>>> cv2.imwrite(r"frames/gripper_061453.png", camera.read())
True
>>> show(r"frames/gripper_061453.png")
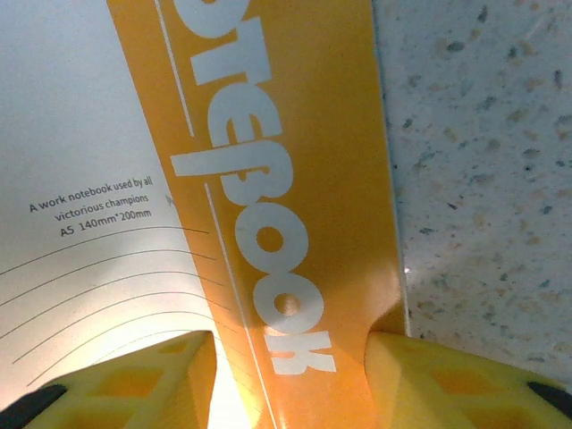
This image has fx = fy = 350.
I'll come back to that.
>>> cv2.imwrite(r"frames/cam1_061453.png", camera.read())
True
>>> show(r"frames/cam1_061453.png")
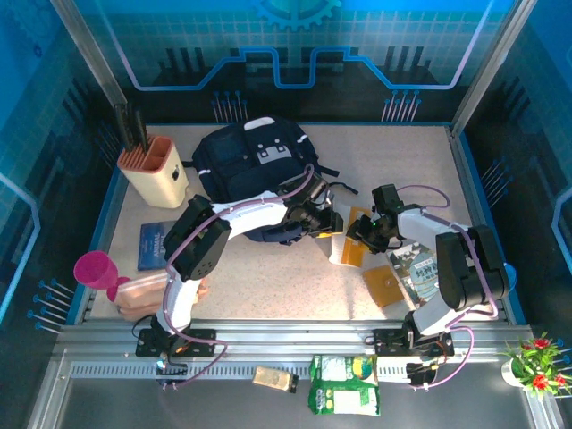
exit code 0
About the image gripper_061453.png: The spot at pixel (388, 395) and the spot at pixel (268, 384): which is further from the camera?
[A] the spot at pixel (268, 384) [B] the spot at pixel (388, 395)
A

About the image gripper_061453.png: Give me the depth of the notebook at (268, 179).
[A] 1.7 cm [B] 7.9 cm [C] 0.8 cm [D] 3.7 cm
B

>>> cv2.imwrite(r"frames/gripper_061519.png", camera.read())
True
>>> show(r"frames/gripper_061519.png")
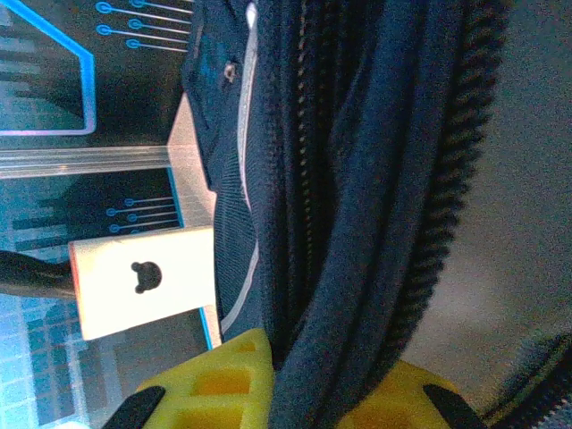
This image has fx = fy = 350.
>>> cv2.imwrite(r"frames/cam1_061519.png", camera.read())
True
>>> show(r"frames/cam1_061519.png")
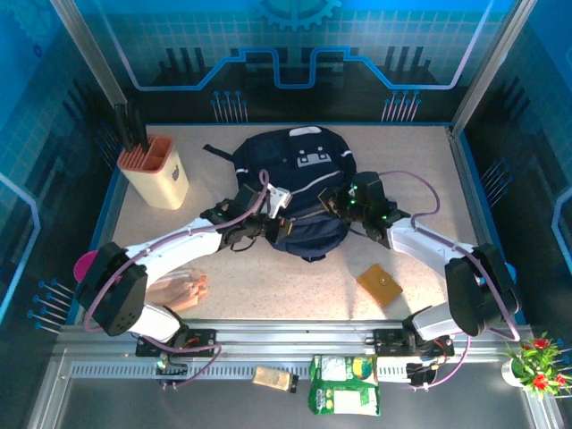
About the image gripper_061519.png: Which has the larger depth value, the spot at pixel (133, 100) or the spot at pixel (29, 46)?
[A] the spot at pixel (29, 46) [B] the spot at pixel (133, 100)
B

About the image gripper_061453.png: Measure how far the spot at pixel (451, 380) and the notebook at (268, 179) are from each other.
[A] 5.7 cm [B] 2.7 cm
A

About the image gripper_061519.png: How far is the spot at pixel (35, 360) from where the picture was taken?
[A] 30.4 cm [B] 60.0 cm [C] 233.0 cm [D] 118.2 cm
B

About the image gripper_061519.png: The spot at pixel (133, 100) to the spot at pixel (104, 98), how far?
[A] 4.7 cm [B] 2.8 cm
A

